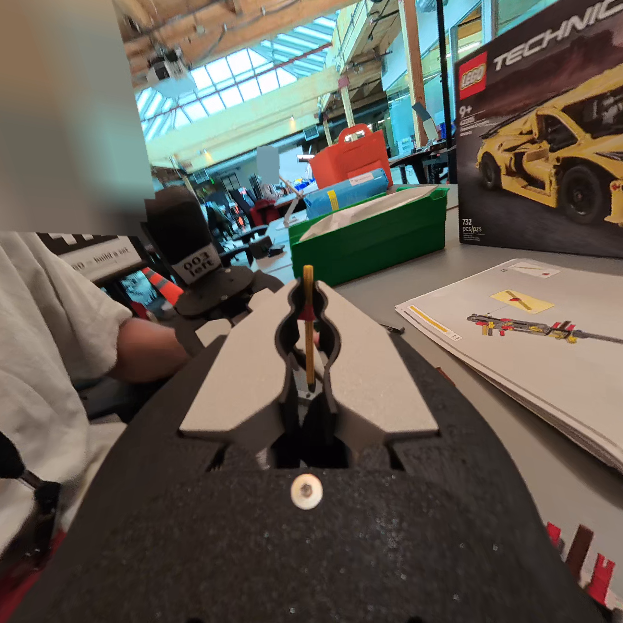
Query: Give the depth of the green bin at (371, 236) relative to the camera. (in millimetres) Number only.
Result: 452
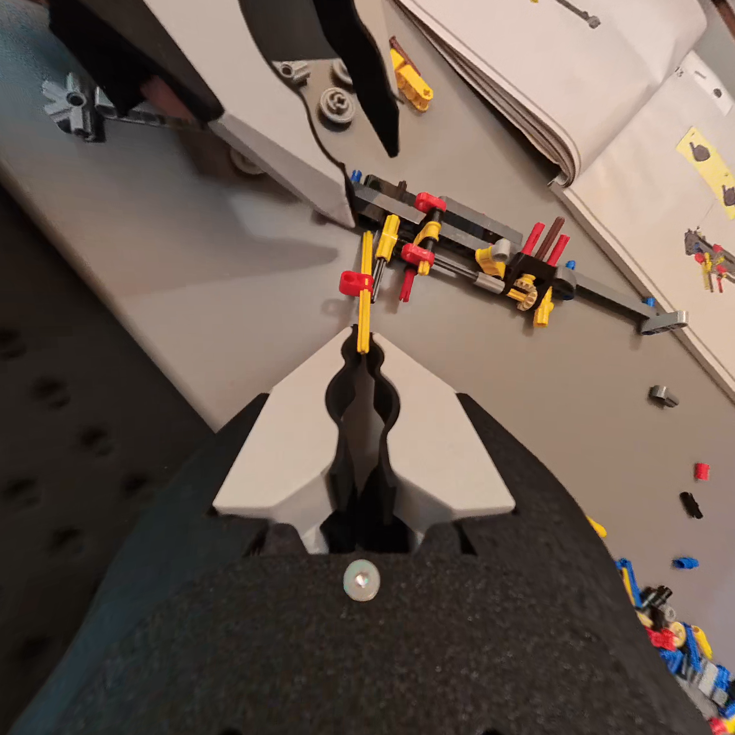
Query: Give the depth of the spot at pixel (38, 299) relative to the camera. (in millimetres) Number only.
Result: 107
